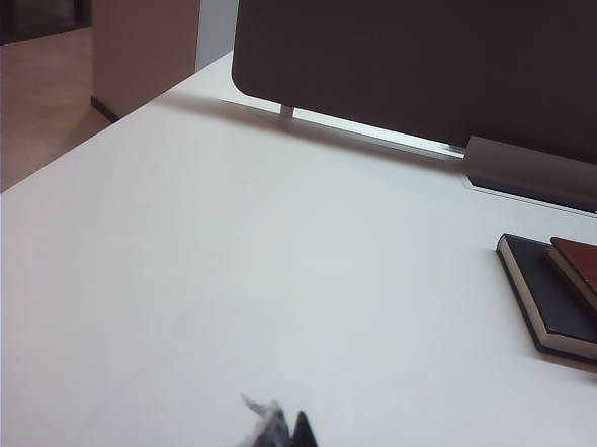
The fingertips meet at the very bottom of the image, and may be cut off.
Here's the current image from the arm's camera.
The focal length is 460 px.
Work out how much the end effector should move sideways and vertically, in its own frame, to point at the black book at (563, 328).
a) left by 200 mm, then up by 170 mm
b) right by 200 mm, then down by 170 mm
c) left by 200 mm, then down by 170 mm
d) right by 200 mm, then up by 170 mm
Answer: b
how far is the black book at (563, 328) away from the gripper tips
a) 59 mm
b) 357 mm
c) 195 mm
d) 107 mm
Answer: b
